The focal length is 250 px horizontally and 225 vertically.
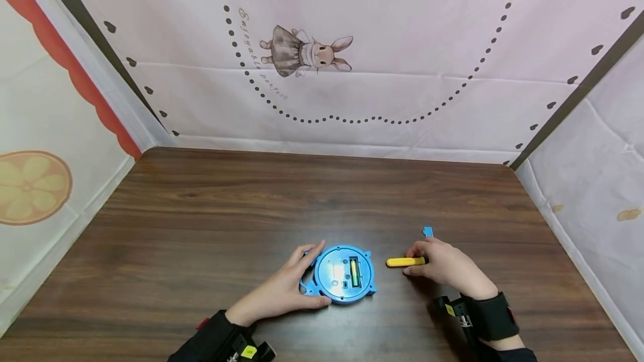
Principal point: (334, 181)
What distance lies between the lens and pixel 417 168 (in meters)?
0.677

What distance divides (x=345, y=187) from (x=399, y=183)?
138 mm

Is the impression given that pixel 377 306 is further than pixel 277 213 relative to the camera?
No

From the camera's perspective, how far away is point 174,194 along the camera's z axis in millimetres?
556

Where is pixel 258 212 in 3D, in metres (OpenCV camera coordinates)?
(-0.165, 0.076, 0.533)

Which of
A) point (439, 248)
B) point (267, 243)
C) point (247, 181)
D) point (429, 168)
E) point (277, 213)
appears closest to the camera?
point (439, 248)

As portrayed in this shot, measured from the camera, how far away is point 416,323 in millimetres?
415

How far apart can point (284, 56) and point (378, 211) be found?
1.322ft

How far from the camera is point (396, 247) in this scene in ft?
1.631

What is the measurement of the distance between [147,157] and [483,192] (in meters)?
0.865

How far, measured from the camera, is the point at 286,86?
51.8cm

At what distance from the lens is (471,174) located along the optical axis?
66.0 centimetres

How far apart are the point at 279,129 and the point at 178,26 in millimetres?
272

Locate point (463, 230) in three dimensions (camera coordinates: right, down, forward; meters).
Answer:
(0.278, 0.119, 0.531)

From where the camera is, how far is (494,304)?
32.0cm

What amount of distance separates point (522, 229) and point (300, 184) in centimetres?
51.3

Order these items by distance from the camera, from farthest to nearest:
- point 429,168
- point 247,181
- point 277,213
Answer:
1. point 429,168
2. point 247,181
3. point 277,213

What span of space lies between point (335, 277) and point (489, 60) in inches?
21.71

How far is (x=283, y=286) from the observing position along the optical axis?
0.379 metres

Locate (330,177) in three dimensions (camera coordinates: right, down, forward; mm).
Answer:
(-10, -10, 621)

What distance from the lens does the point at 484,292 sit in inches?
13.44

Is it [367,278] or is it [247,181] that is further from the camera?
[247,181]

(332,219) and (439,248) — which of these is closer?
(439,248)
